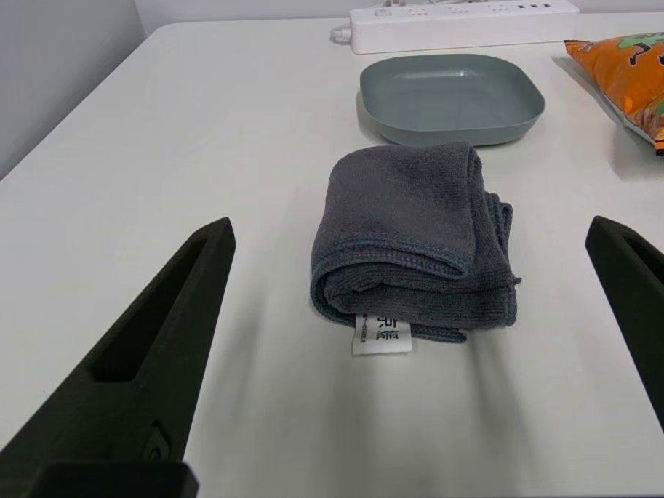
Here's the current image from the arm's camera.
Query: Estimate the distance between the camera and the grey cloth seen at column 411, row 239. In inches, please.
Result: 7.6 inches
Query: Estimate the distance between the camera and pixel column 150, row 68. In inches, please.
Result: 19.1 inches
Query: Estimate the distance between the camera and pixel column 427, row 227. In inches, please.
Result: 7.9 inches
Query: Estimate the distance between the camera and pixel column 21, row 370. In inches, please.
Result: 8.7 inches
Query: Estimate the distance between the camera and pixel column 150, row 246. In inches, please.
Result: 11.0 inches
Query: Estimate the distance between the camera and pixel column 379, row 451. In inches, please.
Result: 6.8 inches
